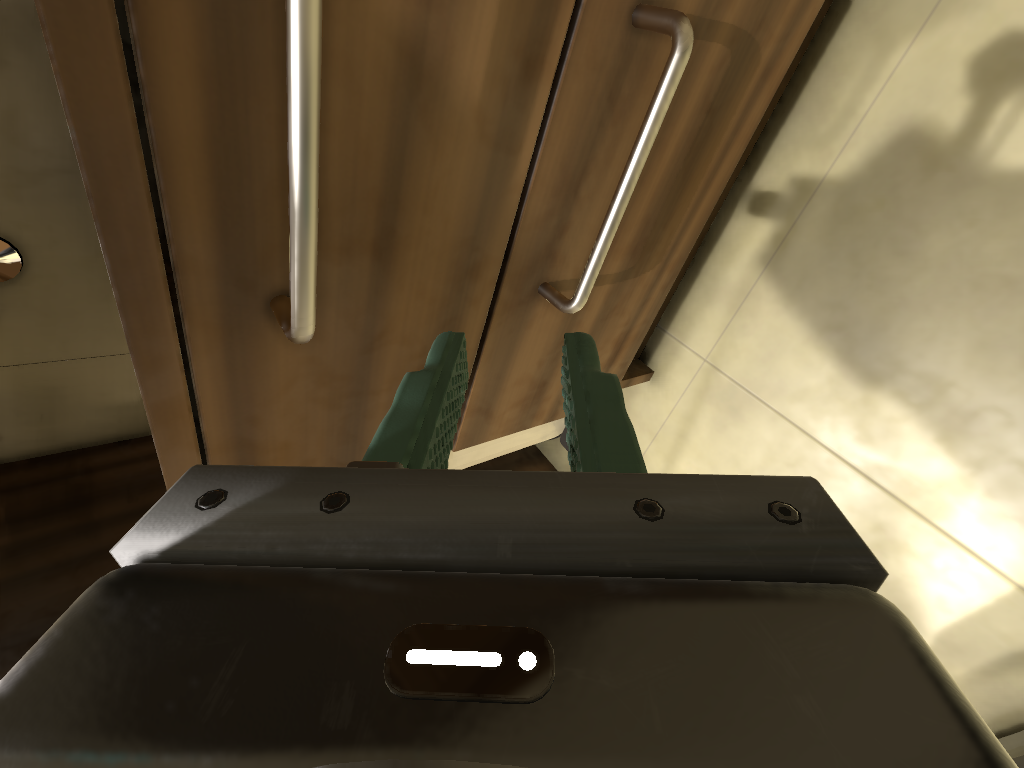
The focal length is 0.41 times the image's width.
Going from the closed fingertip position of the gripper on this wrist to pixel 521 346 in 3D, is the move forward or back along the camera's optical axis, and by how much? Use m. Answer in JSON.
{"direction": "forward", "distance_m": 0.191}

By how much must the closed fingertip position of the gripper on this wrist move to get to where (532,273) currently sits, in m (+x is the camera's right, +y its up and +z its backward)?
(0.013, 0.067, -0.145)

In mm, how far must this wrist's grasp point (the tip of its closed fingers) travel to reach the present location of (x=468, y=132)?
129

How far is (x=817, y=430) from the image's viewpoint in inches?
17.84

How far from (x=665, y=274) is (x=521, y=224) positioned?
0.638 ft

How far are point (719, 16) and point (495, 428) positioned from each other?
0.328 metres

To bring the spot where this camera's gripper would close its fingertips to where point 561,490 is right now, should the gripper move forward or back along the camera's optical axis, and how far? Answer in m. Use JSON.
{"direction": "back", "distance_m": 0.090}

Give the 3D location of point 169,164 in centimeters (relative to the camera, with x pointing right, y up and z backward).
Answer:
(-12.5, 8.0, -16.2)

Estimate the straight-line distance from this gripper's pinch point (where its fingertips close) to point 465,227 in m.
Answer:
0.123

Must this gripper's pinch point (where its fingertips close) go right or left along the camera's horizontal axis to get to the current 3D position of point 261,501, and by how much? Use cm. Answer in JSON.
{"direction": "left", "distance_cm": 4.2}

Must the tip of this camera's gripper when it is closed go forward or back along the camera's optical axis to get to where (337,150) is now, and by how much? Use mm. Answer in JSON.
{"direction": "forward", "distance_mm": 27}

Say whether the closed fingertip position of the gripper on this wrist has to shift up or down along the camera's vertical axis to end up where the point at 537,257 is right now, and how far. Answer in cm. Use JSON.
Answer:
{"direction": "up", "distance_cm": 7.6}

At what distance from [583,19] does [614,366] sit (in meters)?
0.309

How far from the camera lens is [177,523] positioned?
69 mm

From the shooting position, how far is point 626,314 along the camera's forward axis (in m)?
0.418

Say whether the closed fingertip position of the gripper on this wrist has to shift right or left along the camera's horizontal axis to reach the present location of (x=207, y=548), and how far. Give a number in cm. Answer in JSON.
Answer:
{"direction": "left", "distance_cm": 4.6}

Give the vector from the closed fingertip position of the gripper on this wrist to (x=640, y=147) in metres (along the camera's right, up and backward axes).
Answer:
(0.069, 0.118, -0.078)

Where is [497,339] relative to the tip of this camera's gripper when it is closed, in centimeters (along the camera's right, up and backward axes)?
(-1.2, 2.3, -16.8)

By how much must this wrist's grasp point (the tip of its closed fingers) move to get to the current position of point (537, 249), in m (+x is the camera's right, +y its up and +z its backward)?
(0.016, 0.080, -0.134)

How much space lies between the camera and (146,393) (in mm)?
208
